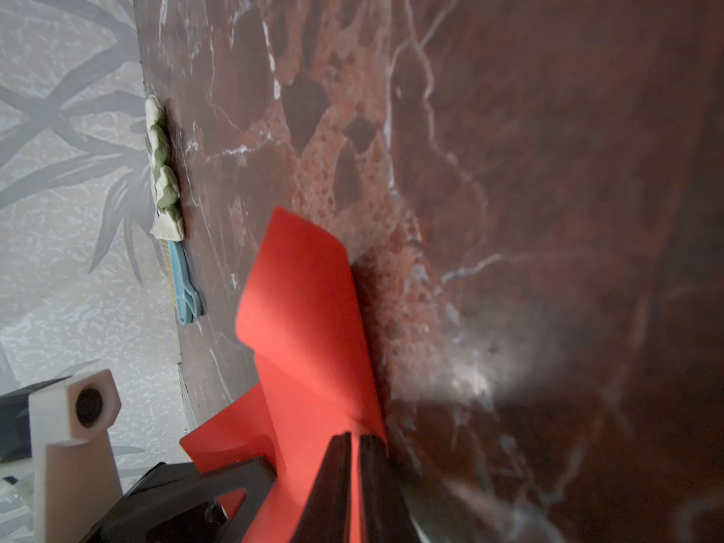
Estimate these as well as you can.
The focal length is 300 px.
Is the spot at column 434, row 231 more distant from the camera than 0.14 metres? No
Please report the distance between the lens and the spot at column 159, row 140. Around 0.299 metres
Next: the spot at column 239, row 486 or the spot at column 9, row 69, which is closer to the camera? The spot at column 239, row 486
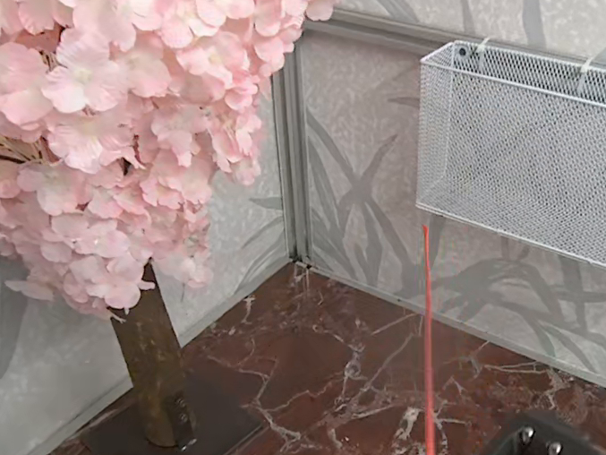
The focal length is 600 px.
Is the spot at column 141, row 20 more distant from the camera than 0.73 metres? No
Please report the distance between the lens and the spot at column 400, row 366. Around 0.810 metres
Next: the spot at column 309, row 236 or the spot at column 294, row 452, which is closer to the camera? The spot at column 294, row 452
